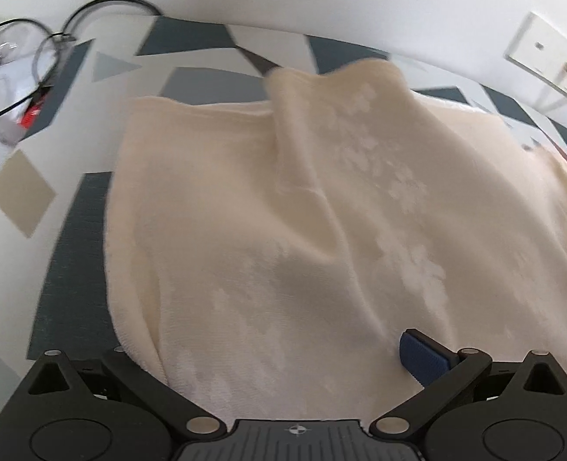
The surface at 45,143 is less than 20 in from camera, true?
yes
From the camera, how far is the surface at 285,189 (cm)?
16.4 cm
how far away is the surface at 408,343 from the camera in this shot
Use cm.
12.4 cm
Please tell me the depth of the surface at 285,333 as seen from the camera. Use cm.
13.1 cm
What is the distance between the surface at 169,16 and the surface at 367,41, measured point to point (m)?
0.247 m
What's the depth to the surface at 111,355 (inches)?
3.3 in
